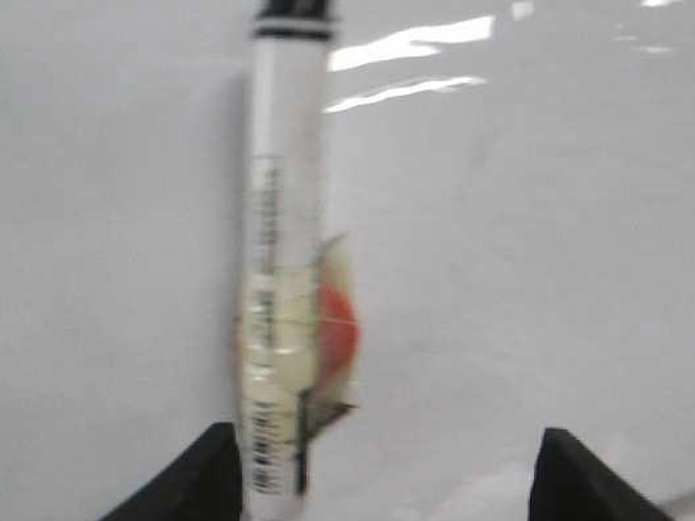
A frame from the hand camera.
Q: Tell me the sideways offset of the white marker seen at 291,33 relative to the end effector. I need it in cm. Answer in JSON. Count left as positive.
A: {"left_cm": 1.9}
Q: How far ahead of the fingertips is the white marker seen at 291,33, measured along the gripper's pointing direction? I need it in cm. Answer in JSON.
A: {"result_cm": 4.4}
